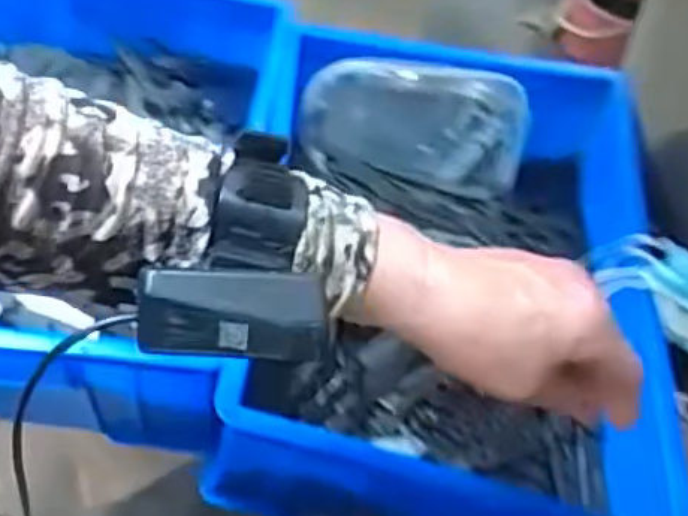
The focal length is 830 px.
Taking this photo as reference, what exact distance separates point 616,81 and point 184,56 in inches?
15.54

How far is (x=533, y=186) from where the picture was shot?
80.8cm

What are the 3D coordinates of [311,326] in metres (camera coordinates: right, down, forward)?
(-0.012, 0.025, 0.303)

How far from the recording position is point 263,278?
31.3 cm

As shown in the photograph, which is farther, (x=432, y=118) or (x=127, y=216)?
(x=432, y=118)

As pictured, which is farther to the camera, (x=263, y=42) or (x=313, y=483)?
(x=263, y=42)

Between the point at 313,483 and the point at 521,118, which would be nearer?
the point at 313,483

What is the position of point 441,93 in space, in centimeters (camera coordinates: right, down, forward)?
(8.6, -14.5, 74.2)

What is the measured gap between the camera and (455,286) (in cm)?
35.5

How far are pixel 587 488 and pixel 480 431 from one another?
8.2 cm

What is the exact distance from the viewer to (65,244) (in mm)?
308

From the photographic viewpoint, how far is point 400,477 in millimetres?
518

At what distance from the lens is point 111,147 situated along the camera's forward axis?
30.5 centimetres

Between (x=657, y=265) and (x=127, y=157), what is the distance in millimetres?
436

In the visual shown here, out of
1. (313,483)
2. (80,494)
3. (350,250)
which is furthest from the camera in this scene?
(80,494)

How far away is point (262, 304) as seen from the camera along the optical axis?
30.4cm

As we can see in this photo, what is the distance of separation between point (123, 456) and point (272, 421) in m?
0.660

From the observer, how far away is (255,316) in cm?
30.2

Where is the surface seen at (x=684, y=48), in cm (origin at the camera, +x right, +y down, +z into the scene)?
(25.5, -15.7, 64.6)

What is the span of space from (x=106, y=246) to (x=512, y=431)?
406mm

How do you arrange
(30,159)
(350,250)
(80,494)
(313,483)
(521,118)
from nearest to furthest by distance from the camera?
(30,159)
(350,250)
(313,483)
(521,118)
(80,494)

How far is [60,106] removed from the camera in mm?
303

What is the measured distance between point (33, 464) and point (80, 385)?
0.605 meters
